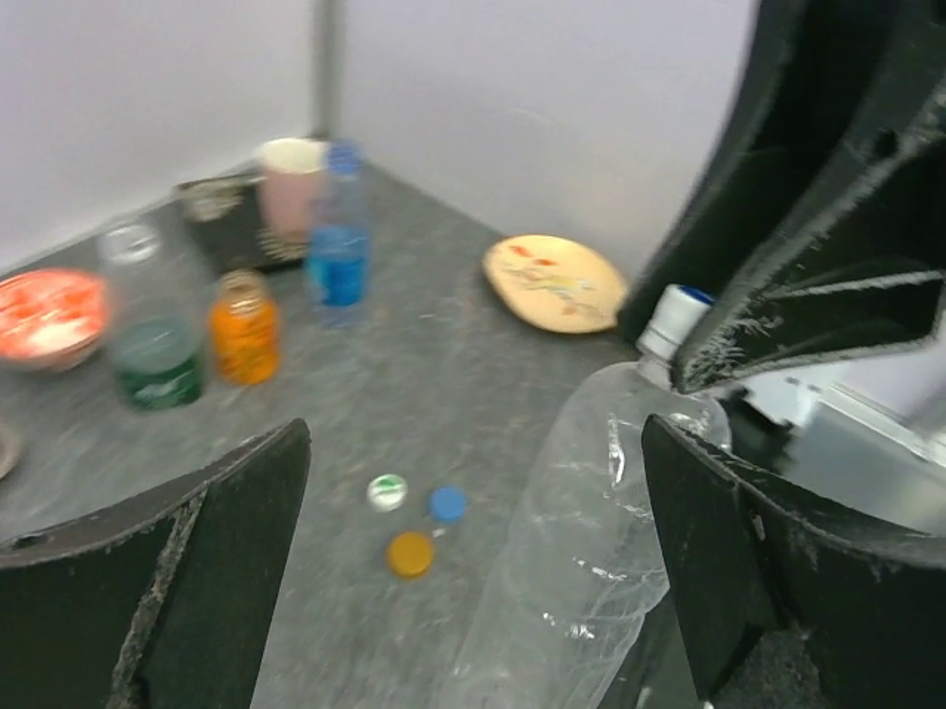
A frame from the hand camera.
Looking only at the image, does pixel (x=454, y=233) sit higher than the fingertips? yes
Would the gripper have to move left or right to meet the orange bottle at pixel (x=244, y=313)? left
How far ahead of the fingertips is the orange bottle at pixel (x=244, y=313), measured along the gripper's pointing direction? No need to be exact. ~12 inches
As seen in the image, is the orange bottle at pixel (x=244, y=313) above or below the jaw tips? above
